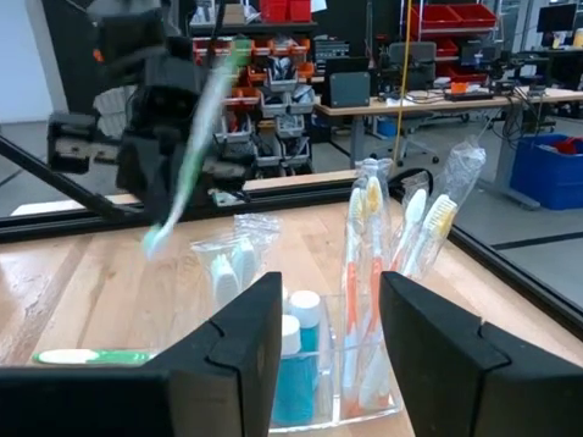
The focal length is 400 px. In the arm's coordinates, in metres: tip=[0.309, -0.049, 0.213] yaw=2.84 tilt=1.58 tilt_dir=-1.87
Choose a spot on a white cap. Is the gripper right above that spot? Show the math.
White cap: at (305, 300)
Where the gripper would land: below the image
Error right in the image ≈ -0.008 m
Error up in the image ≈ 0.168 m
Image right, in the arm's axes = (cos(yaw), sin(yaw)) = (cos(2.84), sin(2.84)) = (-0.955, 0.297)
Image up, in the arm's axes = (-sin(yaw), cos(yaw)) = (-0.297, -0.955)
Move = error right * image right + error up * image up = -0.008 * (-0.955, 0.297) + 0.168 * (-0.297, -0.955) = (-0.042, -0.163) m
Target = tip + move = (0.309, -0.049) + (-0.042, -0.163) = (0.267, -0.212) m
Distance to move = sqrt((-0.042)^2 + (-0.163)^2) = 0.168 m
Lined up (within 0.02 m)? 0.168 >= 0.02, so no
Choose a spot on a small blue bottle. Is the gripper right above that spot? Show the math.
Small blue bottle: at (294, 394)
Where the gripper would land: below the image
Error right in the image ≈ -0.020 m
Error up in the image ≈ 0.135 m
Image right, in the arm's axes = (cos(yaw), sin(yaw)) = (cos(2.84), sin(2.84)) = (-0.955, 0.297)
Image up, in the arm's axes = (-sin(yaw), cos(yaw)) = (-0.297, -0.955)
Move = error right * image right + error up * image up = -0.020 * (-0.955, 0.297) + 0.135 * (-0.297, -0.955) = (-0.021, -0.135) m
Target = tip + move = (0.309, -0.049) + (-0.021, -0.135) = (0.288, -0.184) m
Distance to move = sqrt((-0.021)^2 + (-0.135)^2) = 0.137 m
Lined up (within 0.02 m)? 0.137 >= 0.02, so no
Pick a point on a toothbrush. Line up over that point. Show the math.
Toothbrush: at (194, 150)
Where the gripper would land: below the image
Error right in the image ≈ -0.100 m
Error up in the image ≈ 0.254 m
Image right, in the arm's axes = (cos(yaw), sin(yaw)) = (cos(2.84), sin(2.84)) = (-0.955, 0.297)
Image up, in the arm's axes = (-sin(yaw), cos(yaw)) = (-0.297, -0.955)
Move = error right * image right + error up * image up = -0.100 * (-0.955, 0.297) + 0.254 * (-0.297, -0.955) = (0.020, -0.272) m
Target = tip + move = (0.309, -0.049) + (0.020, -0.272) = (0.329, -0.321) m
Distance to move = sqrt(0.020^2 + (-0.272)^2) = 0.273 m
Lined up before the move (within 0.02 m)? 0.273 >= 0.02, so no
